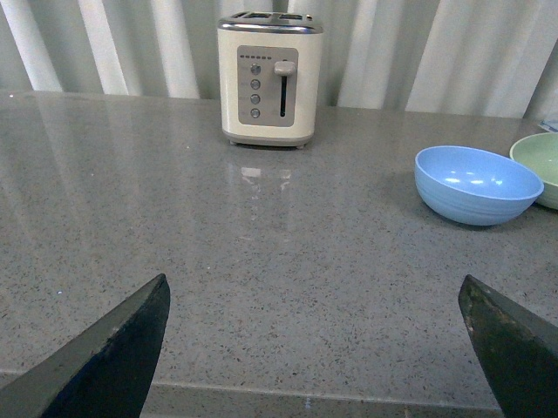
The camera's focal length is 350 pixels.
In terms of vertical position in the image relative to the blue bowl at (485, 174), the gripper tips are further down.
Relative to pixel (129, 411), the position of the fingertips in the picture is higher.
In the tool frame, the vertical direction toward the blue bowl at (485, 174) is down.
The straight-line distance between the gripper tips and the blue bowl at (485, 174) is 42 cm.
